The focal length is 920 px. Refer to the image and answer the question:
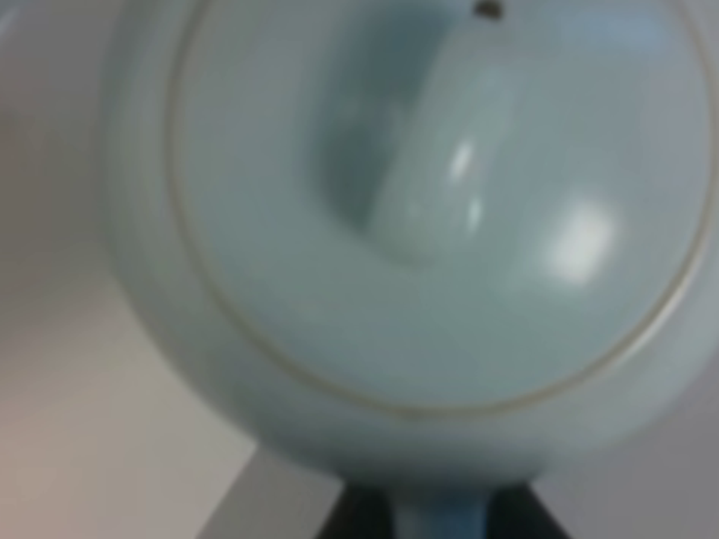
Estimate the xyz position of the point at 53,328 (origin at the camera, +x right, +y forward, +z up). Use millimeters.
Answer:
(-74, 229, -14)

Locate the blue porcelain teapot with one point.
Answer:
[511, 280]

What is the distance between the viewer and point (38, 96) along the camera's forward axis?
0.191 m

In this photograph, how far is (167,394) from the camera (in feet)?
0.884

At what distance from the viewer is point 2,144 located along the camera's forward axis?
193 millimetres

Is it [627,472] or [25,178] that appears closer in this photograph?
[25,178]

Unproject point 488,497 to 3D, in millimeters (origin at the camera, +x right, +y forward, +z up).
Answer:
(15, 109, -27)

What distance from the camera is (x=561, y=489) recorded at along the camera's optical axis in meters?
0.341

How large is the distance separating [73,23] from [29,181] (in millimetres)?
36

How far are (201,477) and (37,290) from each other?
10.6cm

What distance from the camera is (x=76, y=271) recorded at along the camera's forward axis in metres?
0.224

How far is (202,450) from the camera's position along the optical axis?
295 millimetres

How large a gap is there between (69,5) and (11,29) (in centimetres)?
1.2

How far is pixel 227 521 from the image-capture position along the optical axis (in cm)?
32.6

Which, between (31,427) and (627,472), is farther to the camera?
(627,472)

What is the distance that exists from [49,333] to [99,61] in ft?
0.231

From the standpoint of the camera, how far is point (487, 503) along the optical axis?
10.7 centimetres
